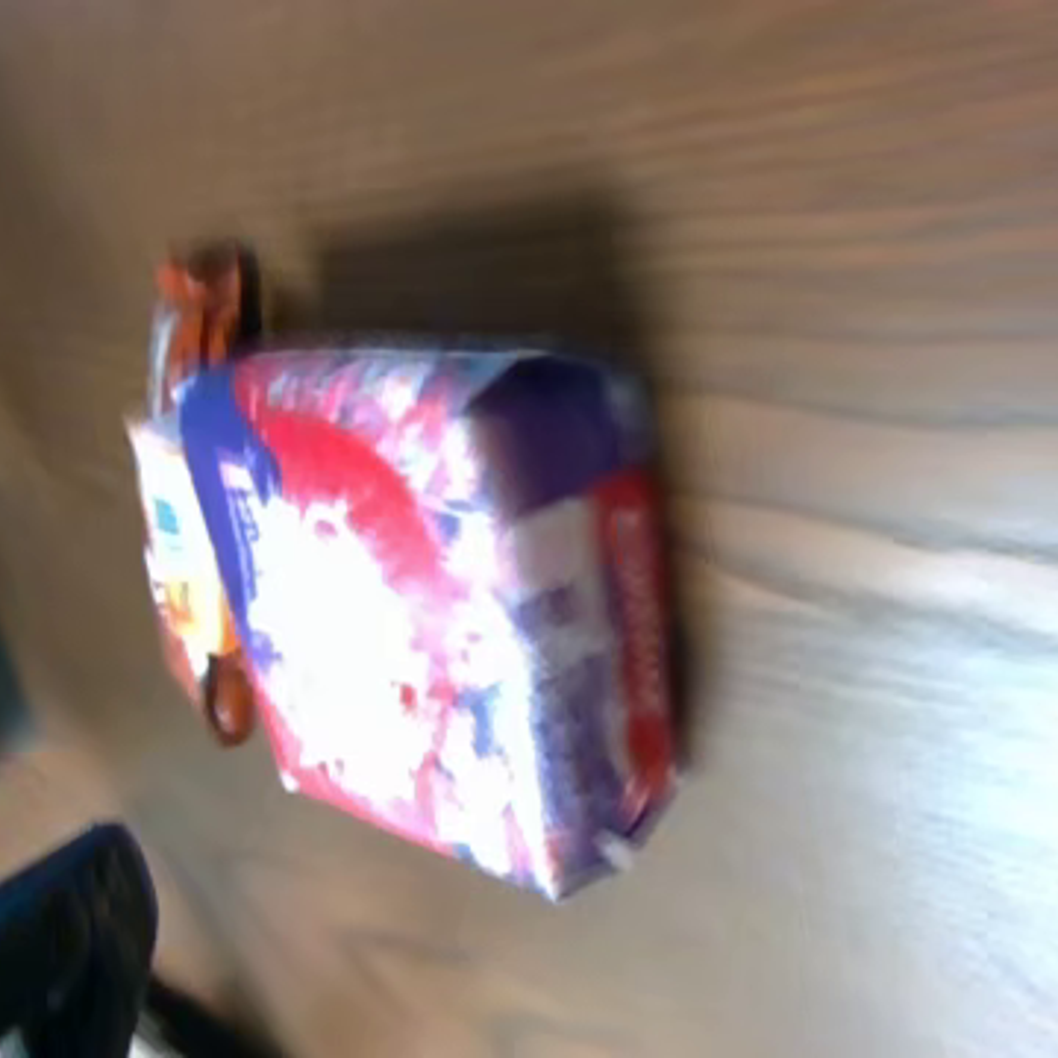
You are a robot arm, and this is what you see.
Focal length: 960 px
The width of the wrapper located at <424, 489> is 11.2 centimeters.
Relative to the camera, the wrapper located at <424, 489> sits at a depth of 19.2 centimeters.
